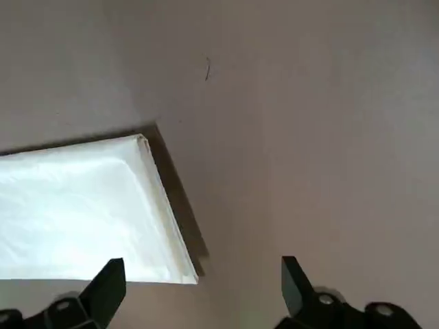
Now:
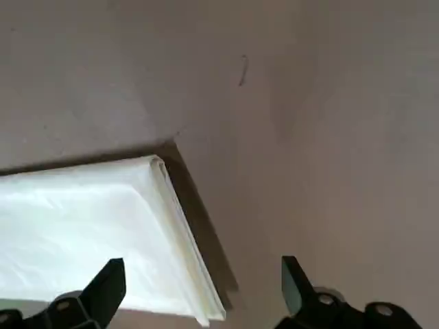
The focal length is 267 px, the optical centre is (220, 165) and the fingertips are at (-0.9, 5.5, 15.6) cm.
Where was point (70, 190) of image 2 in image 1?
[69, 165]
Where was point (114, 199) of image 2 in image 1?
[107, 173]
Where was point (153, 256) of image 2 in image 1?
[137, 225]
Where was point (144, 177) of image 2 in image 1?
[131, 152]
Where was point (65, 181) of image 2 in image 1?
[65, 158]
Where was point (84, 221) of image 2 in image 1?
[78, 194]
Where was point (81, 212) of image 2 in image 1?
[76, 186]
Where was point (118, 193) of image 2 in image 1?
[110, 168]
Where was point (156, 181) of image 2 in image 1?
[141, 156]
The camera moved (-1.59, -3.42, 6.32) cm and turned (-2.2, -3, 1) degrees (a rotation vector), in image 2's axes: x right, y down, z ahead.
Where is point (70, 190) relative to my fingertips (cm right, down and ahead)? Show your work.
Match in image 1: (69, 165)
Lens distortion: small
Without the rotation = (69, 165) rotated by (2.2, 3, -1) degrees = (87, 157)
Parallax in y = 157 - 190 = -33 px
Pixels from centre = 157 - 165 = -8 px
Depth = (focal length * move down - pixels from centre * move ahead) / parallax = (267 * (-3.42) - (-8) * 6.32) / (-33) = (-913.14 - (-50.56)) / (-33) = -862.58 / (-33) = 26.1 cm
Right of the camera = (x - centre x) * depth / focal length = (70 - 220) * 26.1 / 267 = -14.7 cm
Down from the camera = (y - centre y) * depth / focal length = (190 - 165) * 26.1 / 267 = 2.4 cm
From the fingertips = (right, down, depth) - fingertips = (-14.7, 2.4, 26.1) - (-0.9, 5.5, 15.6) = (-13.8, -3.1, 10.5) cm
Between the fingers? no
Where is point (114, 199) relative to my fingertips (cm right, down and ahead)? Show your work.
Match in image 1: (107, 173)
Lens distortion: small
Without the rotation = (107, 173) rotated by (2.2, 3, -1) degrees = (123, 164)
Parallax in y = 164 - 199 = -35 px
Pixels from centre = 164 - 165 = -1 px
Depth = (focal length * move down - pixels from centre * move ahead) / parallax = (267 * (-3.42) - (-1) * 6.32) / (-35) = (-913.14 - (-6.32)) / (-35) = -906.82 / (-35) = 25.9 cm
Right of the camera = (x - centre x) * depth / focal length = (114 - 220) * 25.9 / 267 = -10.3 cm
Down from the camera = (y - centre y) * depth / focal length = (199 - 165) * 25.9 / 267 = 3.3 cm
From the fingertips = (right, down, depth) - fingertips = (-10.3, 3.3, 25.9) - (-0.9, 5.5, 15.6) = (-9.4, -2.2, 10.3) cm
Between the fingers? no
